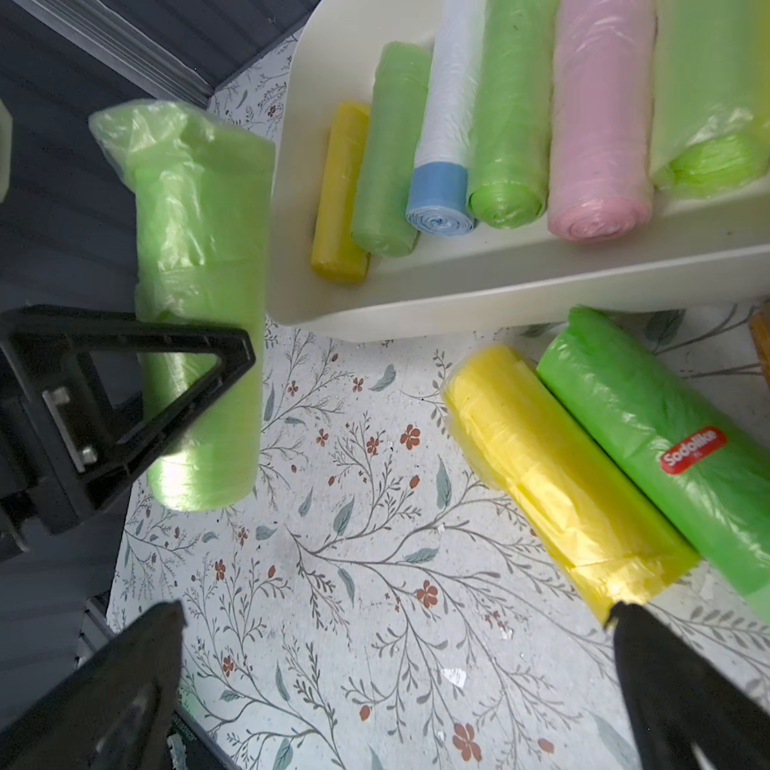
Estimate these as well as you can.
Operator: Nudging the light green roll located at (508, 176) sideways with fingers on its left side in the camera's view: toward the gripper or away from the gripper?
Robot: Away from the gripper.
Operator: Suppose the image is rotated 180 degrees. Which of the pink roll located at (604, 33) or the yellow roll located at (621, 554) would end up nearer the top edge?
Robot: The yellow roll.
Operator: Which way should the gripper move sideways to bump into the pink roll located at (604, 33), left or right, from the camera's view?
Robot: Right.
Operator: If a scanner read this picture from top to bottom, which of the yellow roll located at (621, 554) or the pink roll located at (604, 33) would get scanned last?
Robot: The yellow roll.
